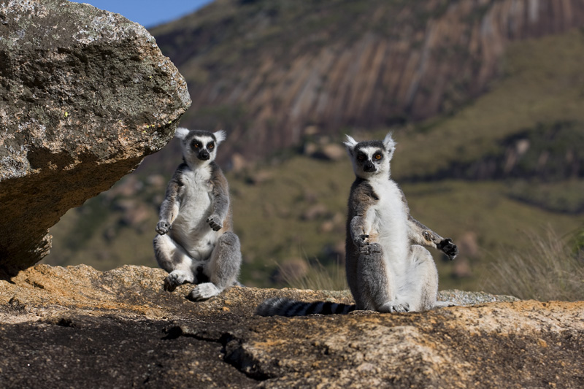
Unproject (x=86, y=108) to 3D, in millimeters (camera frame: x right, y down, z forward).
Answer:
(-1561, -655, 4832)

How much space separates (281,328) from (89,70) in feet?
7.86

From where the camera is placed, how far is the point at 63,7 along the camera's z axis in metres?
4.69

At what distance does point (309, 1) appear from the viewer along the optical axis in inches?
2601

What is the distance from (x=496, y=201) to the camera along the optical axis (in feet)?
114

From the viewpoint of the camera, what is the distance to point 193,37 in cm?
7262

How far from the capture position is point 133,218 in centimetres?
3903

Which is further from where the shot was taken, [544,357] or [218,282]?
[218,282]

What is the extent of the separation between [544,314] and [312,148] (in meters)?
39.2

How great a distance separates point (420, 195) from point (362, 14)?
26146mm

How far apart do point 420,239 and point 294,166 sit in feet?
121

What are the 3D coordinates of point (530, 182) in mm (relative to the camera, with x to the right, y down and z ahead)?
(13985, -685, 37312)

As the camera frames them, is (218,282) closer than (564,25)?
Yes

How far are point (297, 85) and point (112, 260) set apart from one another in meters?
23.4

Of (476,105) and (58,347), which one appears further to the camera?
(476,105)

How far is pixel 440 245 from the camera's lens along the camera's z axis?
18.1 ft

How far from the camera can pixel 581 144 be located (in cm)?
3772

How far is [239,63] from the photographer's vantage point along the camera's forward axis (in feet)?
192

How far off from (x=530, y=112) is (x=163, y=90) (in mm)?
39085

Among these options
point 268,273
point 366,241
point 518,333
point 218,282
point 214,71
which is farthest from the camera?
point 214,71

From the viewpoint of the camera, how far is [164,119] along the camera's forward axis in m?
5.16

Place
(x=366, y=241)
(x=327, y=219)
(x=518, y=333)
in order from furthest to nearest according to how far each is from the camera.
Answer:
(x=327, y=219), (x=366, y=241), (x=518, y=333)

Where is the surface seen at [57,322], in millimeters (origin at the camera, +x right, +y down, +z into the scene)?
(-1658, 902, 4492)
